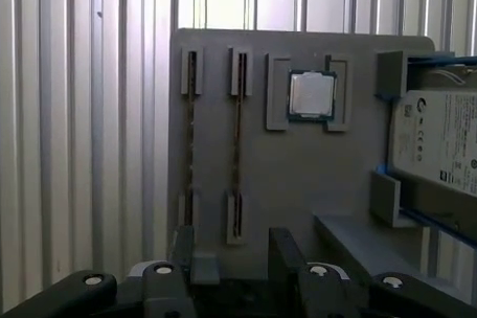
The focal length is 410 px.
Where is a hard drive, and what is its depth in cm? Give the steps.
Position in the image: (463, 130)
Edges: (462, 61), (462, 235)
Size in the image = 235 − 61 = 174 px
True size ≈ 10.2 cm
Depth = focal length × true size ÷ size in the image = 410 × 10.2 ÷ 174 = 24.0 cm
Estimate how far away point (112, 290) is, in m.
0.105
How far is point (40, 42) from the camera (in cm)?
31.5
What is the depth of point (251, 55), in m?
0.296
